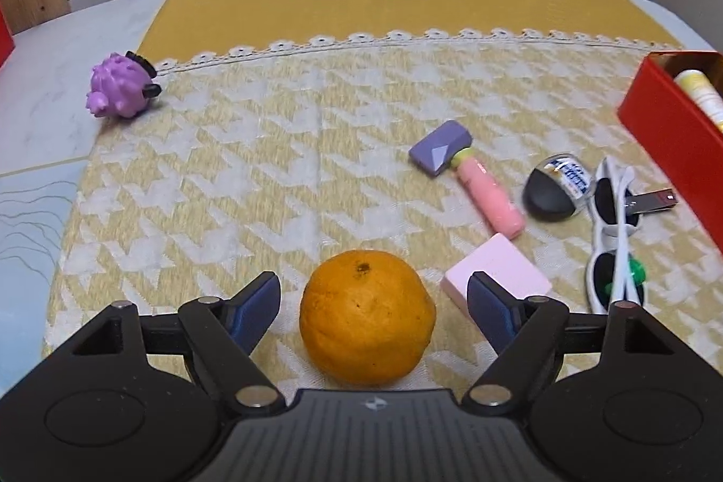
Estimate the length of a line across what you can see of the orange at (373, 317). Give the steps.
Real span ≈ 4.8 cm
Edge pixels: (299, 312), (435, 323)
Span in pixels = sqrt((435 - 299)^2 + (323 - 312)^2) = 136 px
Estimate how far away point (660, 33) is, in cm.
43.1
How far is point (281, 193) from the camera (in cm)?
22.4
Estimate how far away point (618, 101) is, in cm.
30.7
